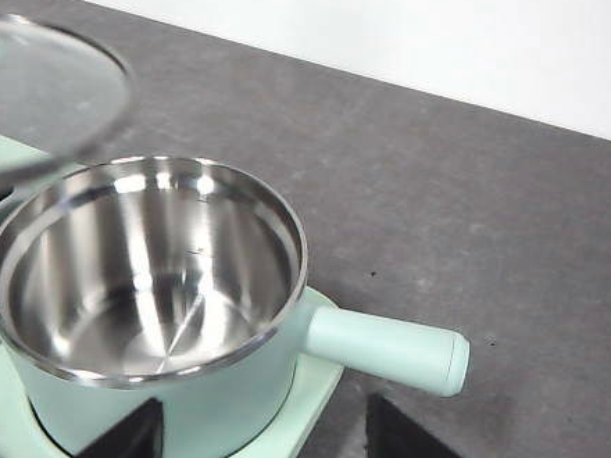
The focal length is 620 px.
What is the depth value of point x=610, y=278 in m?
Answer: 0.518 meters
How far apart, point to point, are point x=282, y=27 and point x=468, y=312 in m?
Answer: 0.450 meters
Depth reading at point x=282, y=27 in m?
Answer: 0.773 meters
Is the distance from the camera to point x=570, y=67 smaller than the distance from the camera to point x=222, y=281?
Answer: Nope
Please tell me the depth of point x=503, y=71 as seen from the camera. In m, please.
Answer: 0.686 meters
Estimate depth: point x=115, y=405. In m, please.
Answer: 0.261 meters
